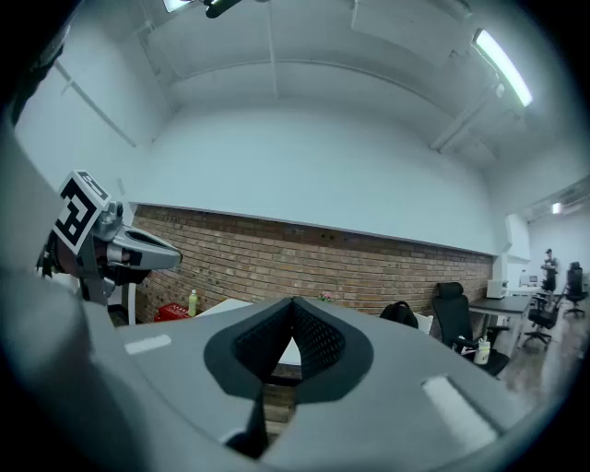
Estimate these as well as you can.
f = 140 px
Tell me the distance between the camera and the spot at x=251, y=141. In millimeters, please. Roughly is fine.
Looks like 1164 mm.
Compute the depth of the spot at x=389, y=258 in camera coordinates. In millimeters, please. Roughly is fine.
Estimated at 1102 mm.
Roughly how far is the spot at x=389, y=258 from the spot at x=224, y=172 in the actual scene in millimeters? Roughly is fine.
Looks like 1649 mm.
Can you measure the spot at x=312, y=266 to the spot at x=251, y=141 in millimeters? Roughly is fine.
Close to 1267 mm.
